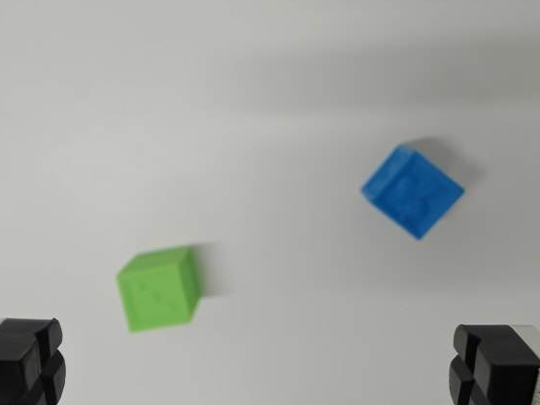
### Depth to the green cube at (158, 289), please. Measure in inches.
16.6 in

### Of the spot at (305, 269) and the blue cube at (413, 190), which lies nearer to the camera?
The blue cube at (413, 190)

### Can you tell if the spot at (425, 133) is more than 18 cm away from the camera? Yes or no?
Yes

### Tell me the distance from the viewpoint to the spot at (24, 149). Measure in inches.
17.9 in

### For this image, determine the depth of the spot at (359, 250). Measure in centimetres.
46.3 cm

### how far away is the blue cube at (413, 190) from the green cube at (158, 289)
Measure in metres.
0.229 m

